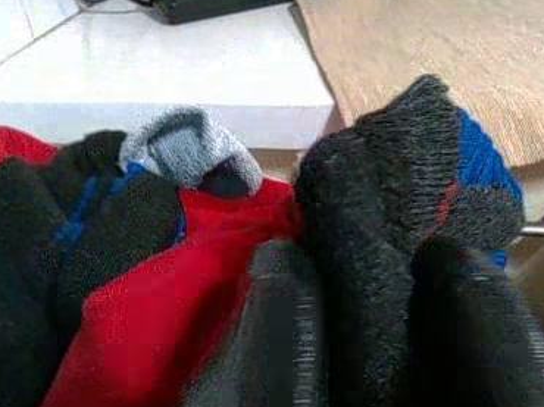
Of pixel [522, 144] and pixel [457, 294], nearest the camera position is pixel [457, 294].
Pixel [227, 175] appears at a camera distance of 174 mm.
Looking at pixel [166, 121] and pixel [122, 337], the camera sits closer to pixel [122, 337].
Of the two, pixel [131, 266] and pixel [221, 157], the farther is pixel [221, 157].
The straight-line distance between pixel [221, 157] and pixel [227, 175] is 10 mm.
A straight line from pixel [522, 144] to pixel [131, 266] would be 277 mm long.
